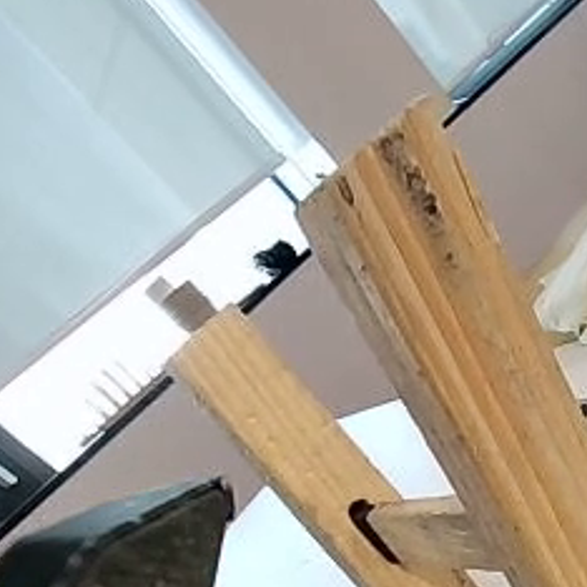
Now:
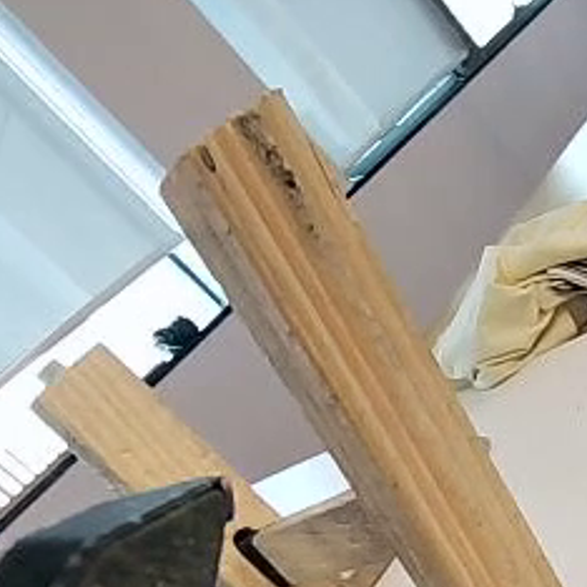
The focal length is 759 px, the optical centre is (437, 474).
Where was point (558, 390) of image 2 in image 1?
out of view
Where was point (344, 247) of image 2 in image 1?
moved
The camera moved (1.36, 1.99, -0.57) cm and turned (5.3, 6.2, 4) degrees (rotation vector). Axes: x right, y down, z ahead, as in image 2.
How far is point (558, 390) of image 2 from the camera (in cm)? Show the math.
Match in image 1: out of view, so can't triangulate
Depth by eye ≈ 56.7 cm
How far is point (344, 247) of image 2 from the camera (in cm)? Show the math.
Match in image 1: it moved, so can't triangulate
Depth by eye ≈ 19.3 cm
